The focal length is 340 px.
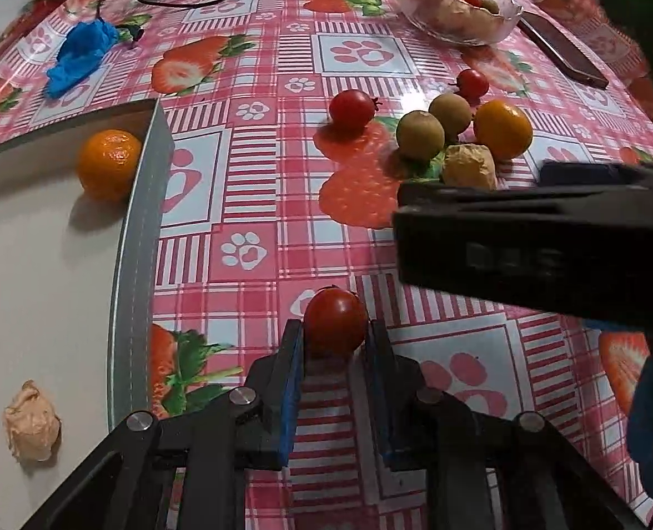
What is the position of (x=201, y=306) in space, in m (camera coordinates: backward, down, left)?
(-0.131, 0.017, 0.051)

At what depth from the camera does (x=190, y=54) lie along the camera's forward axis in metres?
0.22

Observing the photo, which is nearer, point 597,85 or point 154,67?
point 154,67

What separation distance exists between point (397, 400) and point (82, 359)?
127 mm

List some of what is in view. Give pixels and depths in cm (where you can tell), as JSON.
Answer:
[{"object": "blue cloth", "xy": [81, 53], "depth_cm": 21.4}, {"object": "paper-wrapped fruit", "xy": [33, 422]}, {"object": "glass bowl", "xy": [456, 3]}, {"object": "phone", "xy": [562, 50], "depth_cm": 25.6}, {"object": "white box", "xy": [145, 211], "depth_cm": 12.7}, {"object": "red tomato", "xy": [335, 321], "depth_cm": 10.8}]

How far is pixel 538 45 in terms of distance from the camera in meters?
0.27

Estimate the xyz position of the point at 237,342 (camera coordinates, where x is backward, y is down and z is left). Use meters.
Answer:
(-0.125, 0.030, 0.034)

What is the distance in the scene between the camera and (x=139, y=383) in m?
0.10

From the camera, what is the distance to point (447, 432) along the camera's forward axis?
0.207ft

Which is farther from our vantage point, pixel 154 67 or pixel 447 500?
pixel 154 67

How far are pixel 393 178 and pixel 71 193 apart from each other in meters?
0.18

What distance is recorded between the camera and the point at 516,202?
7.5 cm

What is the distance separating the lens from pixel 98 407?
0.11 meters

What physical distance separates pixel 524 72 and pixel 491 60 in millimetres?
33

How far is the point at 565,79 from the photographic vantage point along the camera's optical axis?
0.24m

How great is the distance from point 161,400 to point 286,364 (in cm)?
6.2

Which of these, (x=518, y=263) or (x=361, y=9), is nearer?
(x=518, y=263)

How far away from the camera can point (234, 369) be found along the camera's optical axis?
4.74 inches
